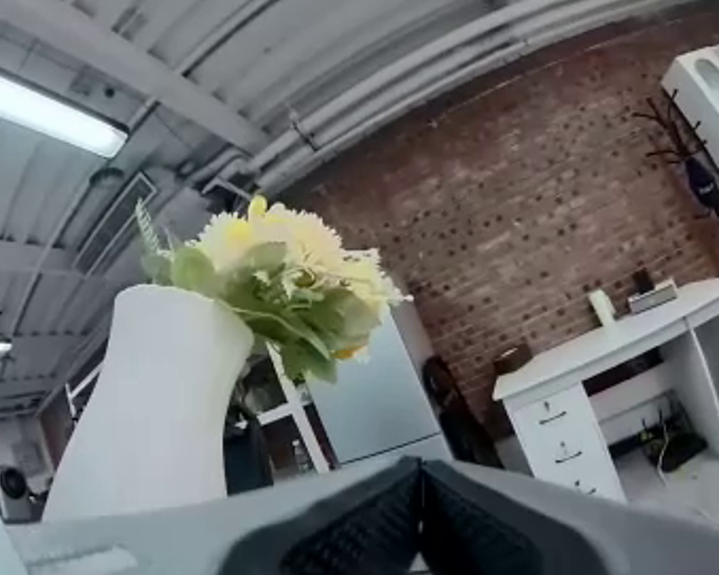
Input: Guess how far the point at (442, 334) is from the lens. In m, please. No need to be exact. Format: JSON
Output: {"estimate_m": 1.91}
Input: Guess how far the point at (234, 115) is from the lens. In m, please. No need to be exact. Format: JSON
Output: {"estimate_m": 2.08}
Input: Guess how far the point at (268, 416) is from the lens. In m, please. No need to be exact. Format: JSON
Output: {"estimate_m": 1.59}
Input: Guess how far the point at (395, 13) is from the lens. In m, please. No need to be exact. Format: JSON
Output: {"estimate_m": 1.72}
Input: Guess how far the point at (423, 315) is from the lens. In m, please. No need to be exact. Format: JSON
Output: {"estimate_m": 1.97}
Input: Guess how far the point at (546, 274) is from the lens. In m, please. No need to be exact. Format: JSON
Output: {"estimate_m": 1.67}
